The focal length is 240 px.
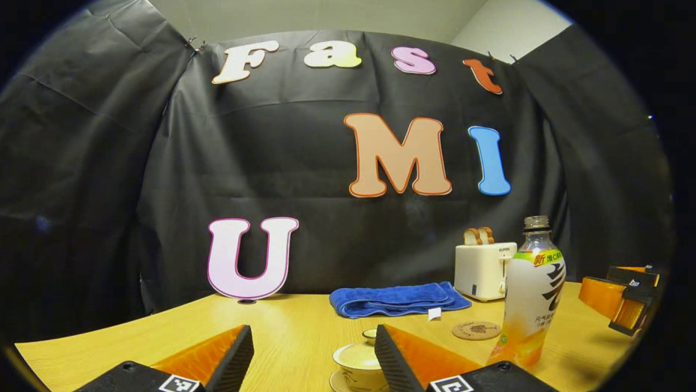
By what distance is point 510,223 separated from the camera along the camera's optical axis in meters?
0.73

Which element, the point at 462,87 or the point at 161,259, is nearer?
the point at 161,259

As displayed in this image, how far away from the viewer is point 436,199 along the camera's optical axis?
0.74m

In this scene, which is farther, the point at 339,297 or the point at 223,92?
the point at 223,92

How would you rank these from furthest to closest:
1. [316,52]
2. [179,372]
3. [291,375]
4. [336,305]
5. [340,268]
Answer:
[316,52], [340,268], [336,305], [291,375], [179,372]

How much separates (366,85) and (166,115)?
2.417ft

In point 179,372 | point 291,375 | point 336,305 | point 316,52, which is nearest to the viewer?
point 179,372

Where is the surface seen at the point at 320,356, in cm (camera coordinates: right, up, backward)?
(-3.0, -24.4, -25.5)

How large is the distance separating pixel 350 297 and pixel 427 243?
0.34 m

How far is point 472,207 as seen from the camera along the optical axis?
29.61 inches

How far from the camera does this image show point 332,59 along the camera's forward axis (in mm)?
841

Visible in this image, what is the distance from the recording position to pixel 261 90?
77.8 centimetres

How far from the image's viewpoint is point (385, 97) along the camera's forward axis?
2.631 ft

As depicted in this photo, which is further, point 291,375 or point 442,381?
point 291,375

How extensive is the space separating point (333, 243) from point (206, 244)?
40.3 centimetres

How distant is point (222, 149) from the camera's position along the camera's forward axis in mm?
719

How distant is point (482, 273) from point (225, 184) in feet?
2.60

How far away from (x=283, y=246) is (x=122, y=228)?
51.2 centimetres

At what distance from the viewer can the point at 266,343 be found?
285 mm

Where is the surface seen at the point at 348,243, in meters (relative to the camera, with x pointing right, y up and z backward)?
(0.004, -0.160, -0.695)

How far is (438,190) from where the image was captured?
2.452 ft

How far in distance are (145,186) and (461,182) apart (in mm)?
1034

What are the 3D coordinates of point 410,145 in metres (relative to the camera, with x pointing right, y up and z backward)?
(0.210, 0.193, -0.762)
